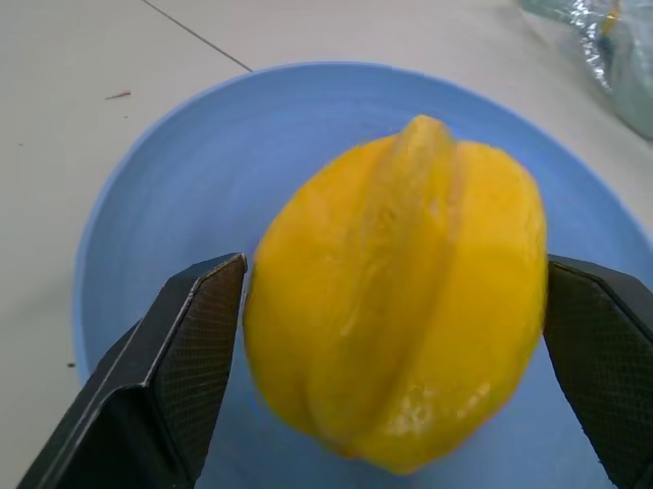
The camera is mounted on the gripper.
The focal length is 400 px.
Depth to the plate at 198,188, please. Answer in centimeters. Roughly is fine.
Around 16 cm.
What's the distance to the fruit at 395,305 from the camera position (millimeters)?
Around 68 mm.
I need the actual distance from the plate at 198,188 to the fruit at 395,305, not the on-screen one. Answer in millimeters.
Around 111 mm.
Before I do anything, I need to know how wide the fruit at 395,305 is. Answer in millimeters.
Around 60 mm.
